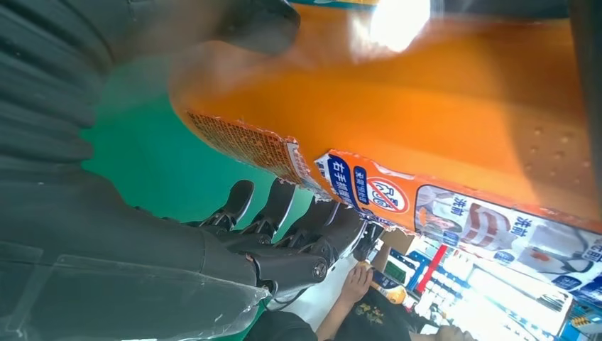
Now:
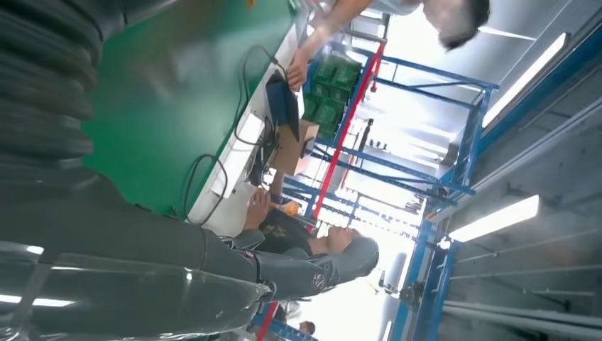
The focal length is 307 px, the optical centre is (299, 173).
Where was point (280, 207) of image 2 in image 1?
[382, 290]
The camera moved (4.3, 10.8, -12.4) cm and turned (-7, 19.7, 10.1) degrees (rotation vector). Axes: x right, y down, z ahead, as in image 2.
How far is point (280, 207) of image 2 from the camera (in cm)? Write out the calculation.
Match in image 1: (382, 290)
Lens distortion: small
Without the rotation = (382, 290) rotated by (7, -19.7, -10.1) degrees = (288, 239)
Disparity in y = 239 - 207 = 32 px
Pixels from centre = 239 - 173 = 66 px
Depth = (focal length · move down - pixels from centre · move ahead) / disparity = (307 · 10.8 - 66 · (-12.4)) / 32 = (3315.6 - (-818.4)) / 32 = 4134 / 32 = 129.2 cm
